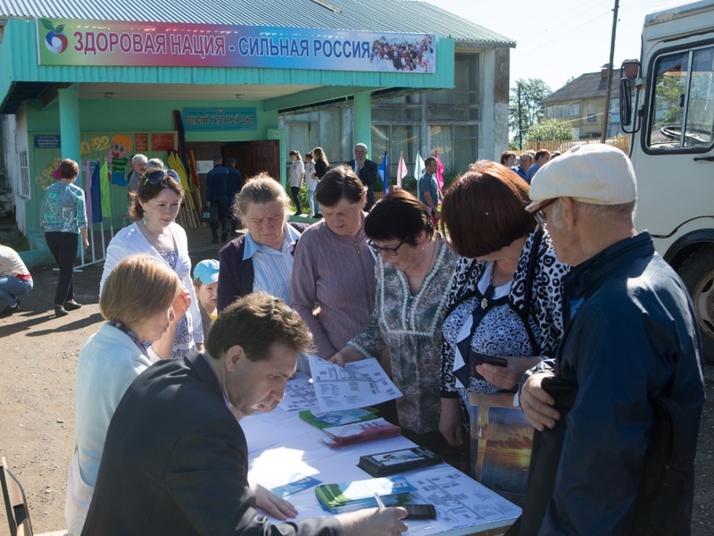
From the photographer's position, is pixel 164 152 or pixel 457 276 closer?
pixel 457 276

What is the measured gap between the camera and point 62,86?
1306 cm

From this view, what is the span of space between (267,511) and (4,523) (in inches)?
97.4

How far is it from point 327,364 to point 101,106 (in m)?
15.4

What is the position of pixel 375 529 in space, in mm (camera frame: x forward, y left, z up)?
(1922, -49, -703)

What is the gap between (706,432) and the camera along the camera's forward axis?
190 inches

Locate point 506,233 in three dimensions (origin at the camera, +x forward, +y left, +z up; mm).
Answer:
(2424, -508, 117)

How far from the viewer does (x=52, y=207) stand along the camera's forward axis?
29.5ft

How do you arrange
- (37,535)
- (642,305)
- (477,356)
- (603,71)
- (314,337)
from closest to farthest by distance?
(642,305) → (477,356) → (37,535) → (314,337) → (603,71)

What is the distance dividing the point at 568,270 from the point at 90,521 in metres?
1.58

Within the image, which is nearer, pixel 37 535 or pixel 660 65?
pixel 37 535

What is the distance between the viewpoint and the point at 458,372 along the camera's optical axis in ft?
8.43

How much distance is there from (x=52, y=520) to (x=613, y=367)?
141 inches

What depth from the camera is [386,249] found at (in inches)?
117

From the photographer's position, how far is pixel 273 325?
187 cm

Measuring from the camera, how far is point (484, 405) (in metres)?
2.31

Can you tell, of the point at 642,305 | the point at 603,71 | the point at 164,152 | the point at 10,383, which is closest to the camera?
the point at 642,305

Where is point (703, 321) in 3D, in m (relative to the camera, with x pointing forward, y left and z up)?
(6.29, -3.06, -0.47)

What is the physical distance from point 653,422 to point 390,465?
3.77 feet

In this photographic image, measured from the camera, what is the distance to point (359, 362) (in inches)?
125

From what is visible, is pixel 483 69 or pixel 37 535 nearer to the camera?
pixel 37 535

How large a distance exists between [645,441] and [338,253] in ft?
7.11

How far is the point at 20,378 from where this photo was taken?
6.55 m
